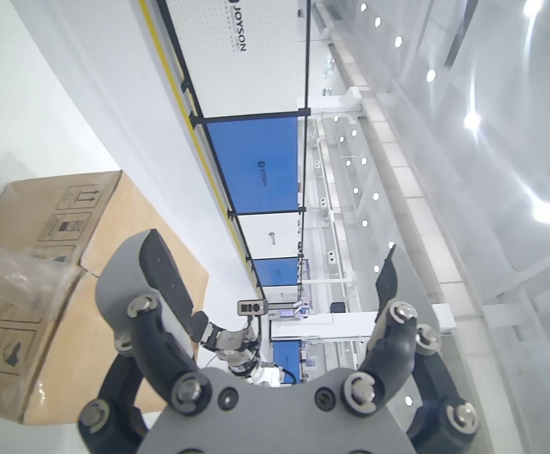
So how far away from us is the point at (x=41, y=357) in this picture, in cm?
I'd estimate 16 centimetres.
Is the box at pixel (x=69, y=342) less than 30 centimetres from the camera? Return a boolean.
True
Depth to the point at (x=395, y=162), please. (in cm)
About 662 centimetres from the camera.
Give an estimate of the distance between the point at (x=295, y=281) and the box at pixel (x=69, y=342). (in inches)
The distance is about 202 inches.
